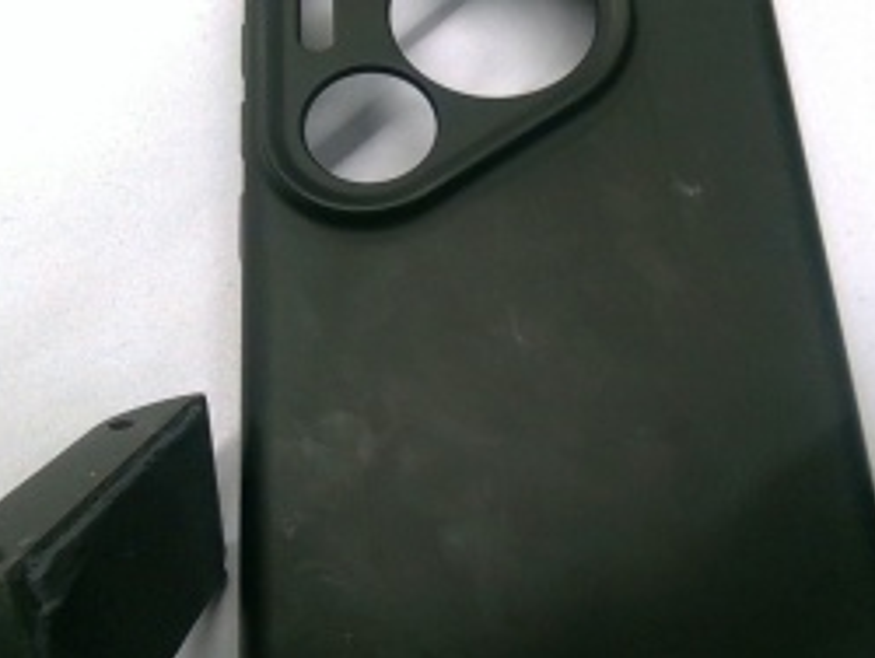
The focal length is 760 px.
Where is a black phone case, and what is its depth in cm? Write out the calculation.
Position in the image: (575, 635)
Opposite edges: (246, 420), (855, 420)
Apparent size = 855 − 246 = 609 px
Actual size ≈ 7.6 cm
Depth = focal length × actual size ÷ apparent size = 760 × 7.6 ÷ 609 = 9.5 cm
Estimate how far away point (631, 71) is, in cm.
10.6
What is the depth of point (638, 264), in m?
0.099
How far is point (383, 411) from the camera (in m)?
0.094
